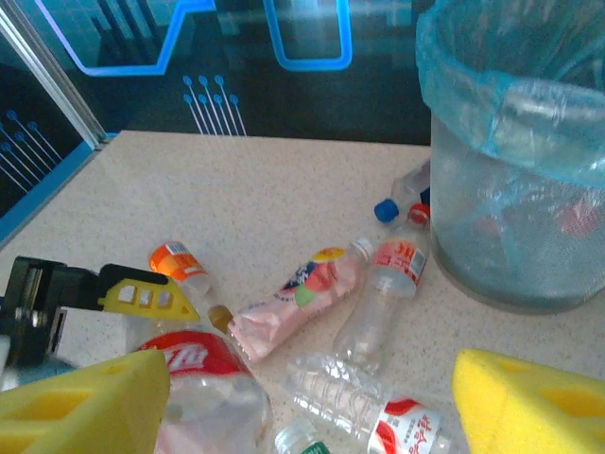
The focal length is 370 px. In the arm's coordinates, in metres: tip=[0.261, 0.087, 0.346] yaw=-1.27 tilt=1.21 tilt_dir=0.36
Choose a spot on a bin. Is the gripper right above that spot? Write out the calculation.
Bin: pixel (510, 189)
Going straight down, the gripper lands: below the picture
Gap right in the picture: about 0.150 m
Gap up in the picture: about 0.195 m
Picture right, in the arm's axes = (cos(yaw), sin(yaw)) = (cos(-1.27), sin(-1.27)) = (0.296, -0.955)
Picture up, in the arm's axes = (-sin(yaw), cos(yaw)) = (0.955, 0.296)
Move = gap right * picture right + gap up * picture up = 0.150 * (0.296, -0.955) + 0.195 * (0.955, 0.296) = (0.231, -0.086) m
Target = tip + move = (0.261, 0.087) + (0.231, -0.086) = (0.492, 0.001) m
Length of the move = sqrt(0.231^2 + (-0.086)^2) = 0.246 m
Lined up (within 0.02 m)? 0.246 >= 0.02, so no
